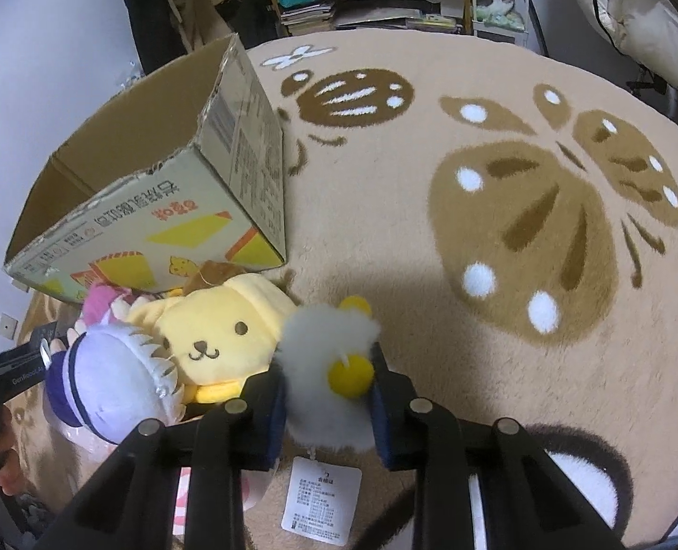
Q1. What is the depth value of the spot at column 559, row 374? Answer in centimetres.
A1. 12.9 centimetres.

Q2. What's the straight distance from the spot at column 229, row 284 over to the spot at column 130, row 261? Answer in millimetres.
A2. 76 millimetres.

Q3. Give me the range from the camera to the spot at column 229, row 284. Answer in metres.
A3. 0.155 metres.

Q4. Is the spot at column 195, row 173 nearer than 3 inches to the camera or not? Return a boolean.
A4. False

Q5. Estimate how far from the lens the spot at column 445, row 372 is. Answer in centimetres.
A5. 14.7 centimetres.

